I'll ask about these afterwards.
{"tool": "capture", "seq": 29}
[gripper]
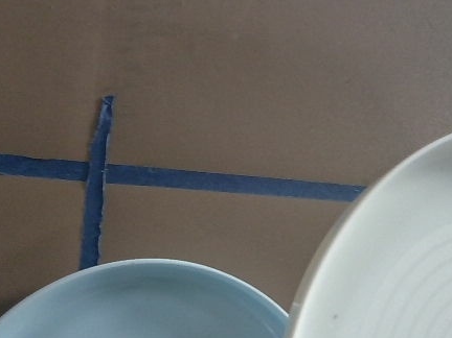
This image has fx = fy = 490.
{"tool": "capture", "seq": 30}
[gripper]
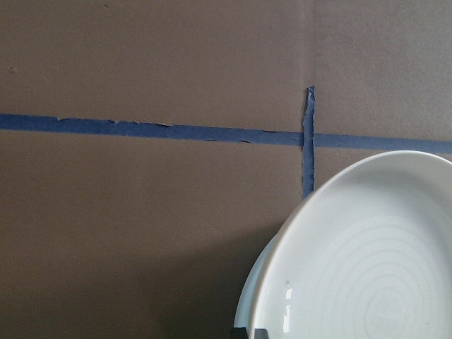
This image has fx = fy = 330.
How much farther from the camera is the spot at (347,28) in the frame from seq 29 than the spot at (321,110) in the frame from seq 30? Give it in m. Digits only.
0.040
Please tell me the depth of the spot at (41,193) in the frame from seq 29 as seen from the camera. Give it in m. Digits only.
0.236
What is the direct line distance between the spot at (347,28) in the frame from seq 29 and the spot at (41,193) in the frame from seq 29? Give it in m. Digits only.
0.184
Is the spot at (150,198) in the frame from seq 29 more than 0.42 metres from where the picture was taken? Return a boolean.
false
